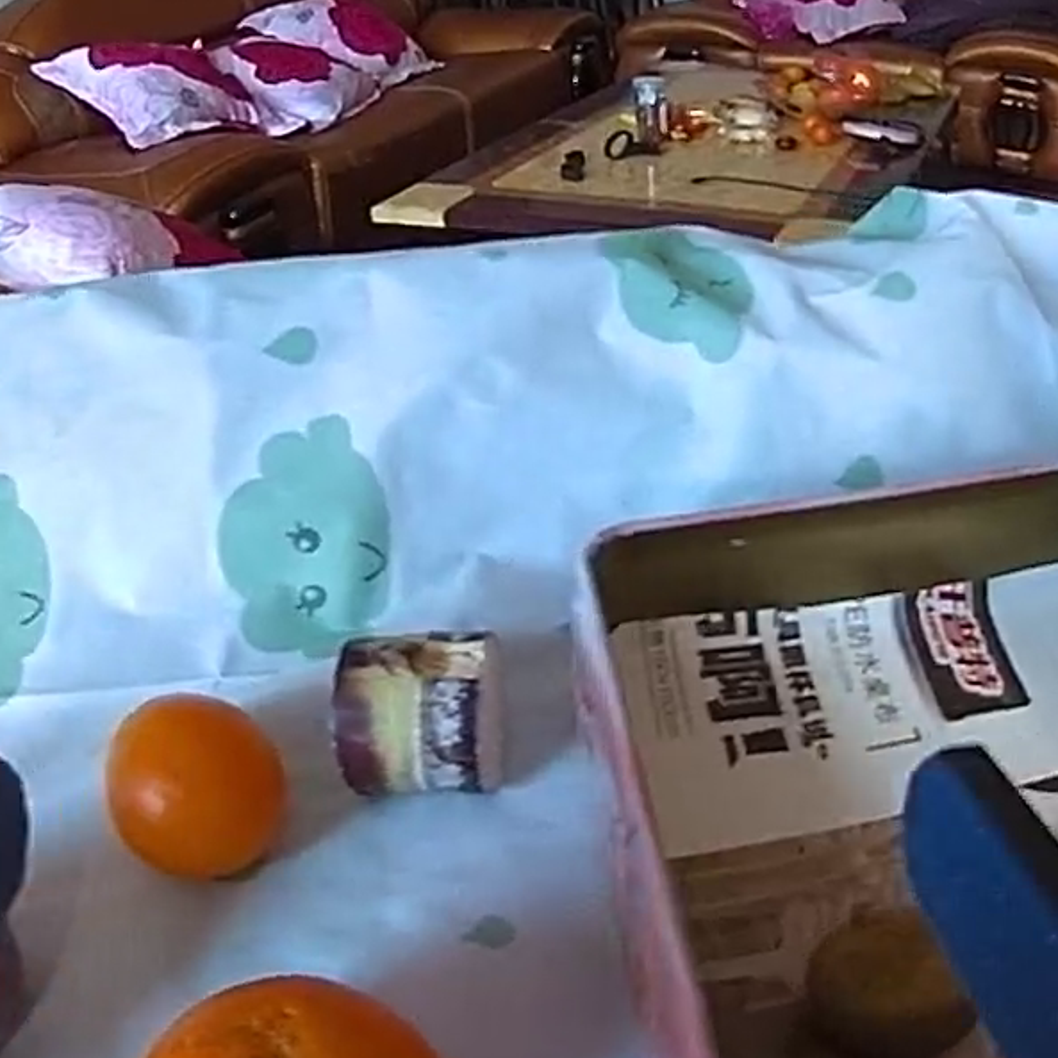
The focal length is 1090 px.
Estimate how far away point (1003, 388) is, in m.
0.286
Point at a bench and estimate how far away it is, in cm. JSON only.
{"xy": [848, 338], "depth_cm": 28.7}
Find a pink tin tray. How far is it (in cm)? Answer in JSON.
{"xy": [678, 985], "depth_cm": 12.6}
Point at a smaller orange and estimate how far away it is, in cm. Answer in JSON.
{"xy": [195, 782], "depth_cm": 19.6}
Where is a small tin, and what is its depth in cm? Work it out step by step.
Location: (418, 714)
Edge pixels: (330, 719), (498, 711)
Apparent size = sqrt((498 - 330)**2 + (719 - 711)**2) = 168 px
Real size ~ 3.3 cm
Depth = focal length * real size / apparent size = 1090 * 3.3 / 168 = 21.4 cm
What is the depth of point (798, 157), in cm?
176.3
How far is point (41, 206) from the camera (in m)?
1.303
